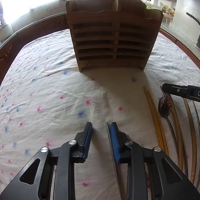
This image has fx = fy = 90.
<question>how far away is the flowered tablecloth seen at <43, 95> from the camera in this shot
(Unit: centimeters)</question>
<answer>About 15.1 centimetres.</answer>
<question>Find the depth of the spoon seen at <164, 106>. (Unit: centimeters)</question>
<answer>It's roughly 12.7 centimetres from the lens.</answer>
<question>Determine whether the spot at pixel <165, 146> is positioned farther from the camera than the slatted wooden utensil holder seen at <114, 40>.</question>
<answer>Nope</answer>
